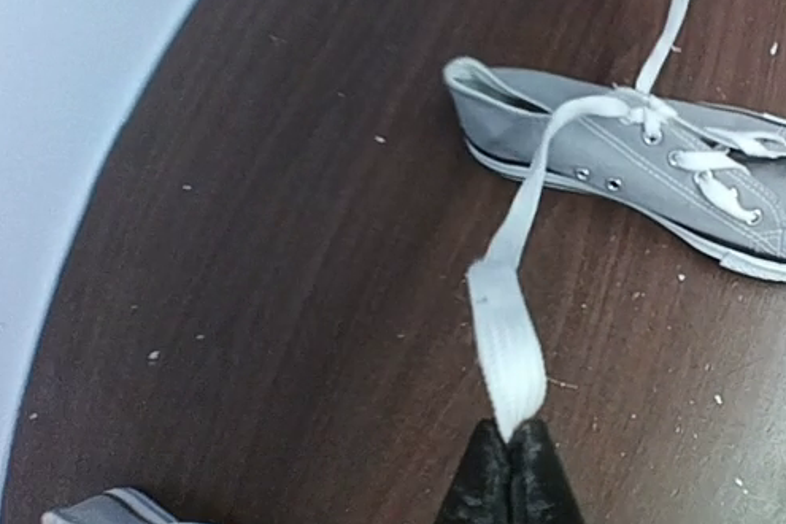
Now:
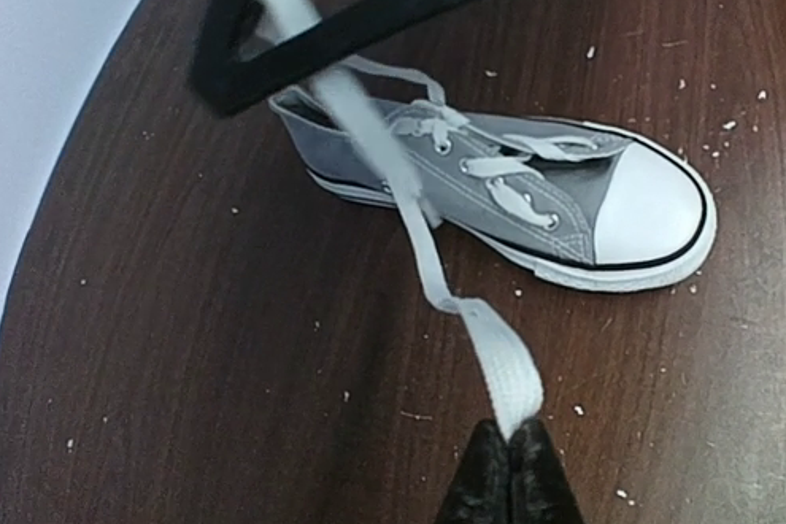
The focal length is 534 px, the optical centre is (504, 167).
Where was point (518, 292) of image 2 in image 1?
[681, 277]
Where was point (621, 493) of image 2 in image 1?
[739, 481]
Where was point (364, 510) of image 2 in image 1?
hidden
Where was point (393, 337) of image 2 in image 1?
[549, 301]
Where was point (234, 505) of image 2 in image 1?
[343, 446]
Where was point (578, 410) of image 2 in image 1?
[718, 399]
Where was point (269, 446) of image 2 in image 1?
[394, 392]
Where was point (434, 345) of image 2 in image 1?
[591, 315]
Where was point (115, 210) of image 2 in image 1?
[232, 116]
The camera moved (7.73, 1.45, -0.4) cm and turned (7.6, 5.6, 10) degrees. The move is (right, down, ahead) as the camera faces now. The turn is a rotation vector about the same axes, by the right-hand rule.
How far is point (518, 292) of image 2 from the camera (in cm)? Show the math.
Match in image 1: (681, 277)
Lens distortion: too large to triangulate
Depth ≈ 29.0 cm
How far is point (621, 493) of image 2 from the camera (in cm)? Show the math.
Match in image 1: (739, 481)
Lens distortion: too large to triangulate
Depth ≈ 23.4 cm
